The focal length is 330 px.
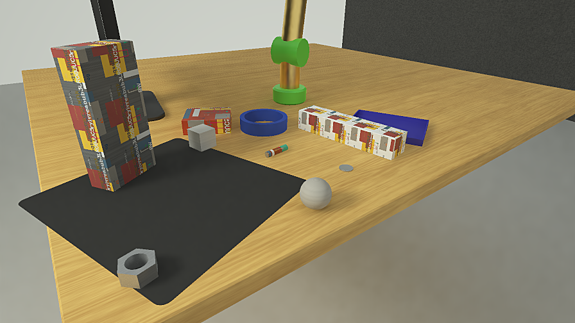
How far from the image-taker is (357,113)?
72.1 cm

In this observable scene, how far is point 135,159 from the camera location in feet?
1.538

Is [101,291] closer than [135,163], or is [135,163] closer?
[101,291]

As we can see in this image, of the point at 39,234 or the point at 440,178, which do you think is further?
the point at 39,234

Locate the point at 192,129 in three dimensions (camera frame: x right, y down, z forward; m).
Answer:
(-0.161, -0.055, 0.558)

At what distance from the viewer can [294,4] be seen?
0.719 m

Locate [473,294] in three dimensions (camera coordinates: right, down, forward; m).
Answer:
(0.688, 0.491, 1.220)

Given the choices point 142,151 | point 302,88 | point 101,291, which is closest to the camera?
point 101,291

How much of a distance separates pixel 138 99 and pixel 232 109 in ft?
1.019

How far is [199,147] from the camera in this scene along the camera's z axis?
554 millimetres

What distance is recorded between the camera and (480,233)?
1532 millimetres

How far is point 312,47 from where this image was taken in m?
1.631

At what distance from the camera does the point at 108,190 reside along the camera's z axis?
1.453ft

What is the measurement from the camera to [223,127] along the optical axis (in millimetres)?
621

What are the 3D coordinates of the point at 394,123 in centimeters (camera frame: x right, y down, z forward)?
(22.0, -7.9, 68.2)

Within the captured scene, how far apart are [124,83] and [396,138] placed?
1.310ft

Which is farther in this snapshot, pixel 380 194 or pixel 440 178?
pixel 440 178

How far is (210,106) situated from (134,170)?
1.118 feet

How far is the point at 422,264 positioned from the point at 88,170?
129.1cm

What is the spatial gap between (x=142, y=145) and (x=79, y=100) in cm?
10.5

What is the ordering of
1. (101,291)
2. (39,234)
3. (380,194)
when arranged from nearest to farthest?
(101,291) < (380,194) < (39,234)

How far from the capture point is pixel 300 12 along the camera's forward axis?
72.6cm

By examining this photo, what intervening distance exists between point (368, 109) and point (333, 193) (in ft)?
1.270
